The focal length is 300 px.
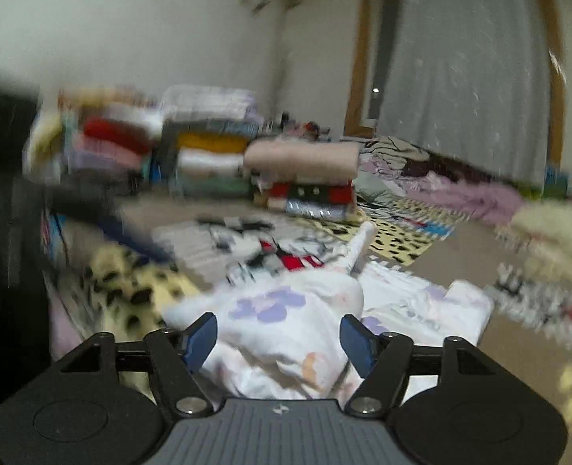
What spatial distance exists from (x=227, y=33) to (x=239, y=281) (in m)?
2.208

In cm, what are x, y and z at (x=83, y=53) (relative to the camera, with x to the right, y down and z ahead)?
(-112.8, -103.8, 116.3)

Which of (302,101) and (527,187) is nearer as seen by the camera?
(527,187)

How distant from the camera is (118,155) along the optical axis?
0.596 metres

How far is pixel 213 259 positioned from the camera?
0.394m

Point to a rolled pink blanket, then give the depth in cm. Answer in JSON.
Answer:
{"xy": [302, 159], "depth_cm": 62.7}

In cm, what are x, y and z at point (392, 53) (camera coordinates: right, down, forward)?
(74.9, -126.5, 171.6)

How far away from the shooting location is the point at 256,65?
2184mm

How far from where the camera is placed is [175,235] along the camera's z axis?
458 millimetres

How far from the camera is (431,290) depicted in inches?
14.12

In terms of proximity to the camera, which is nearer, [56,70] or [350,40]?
[56,70]

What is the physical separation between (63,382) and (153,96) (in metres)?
1.978

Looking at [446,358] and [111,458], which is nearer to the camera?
[111,458]

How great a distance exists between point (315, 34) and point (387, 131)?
1.112m

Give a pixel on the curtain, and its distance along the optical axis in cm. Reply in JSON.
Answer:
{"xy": [461, 79], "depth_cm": 142.6}

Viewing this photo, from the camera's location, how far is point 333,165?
61.1 cm

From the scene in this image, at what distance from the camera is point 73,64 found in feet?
3.741

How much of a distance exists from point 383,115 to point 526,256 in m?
1.387

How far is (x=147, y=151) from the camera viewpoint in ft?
2.109
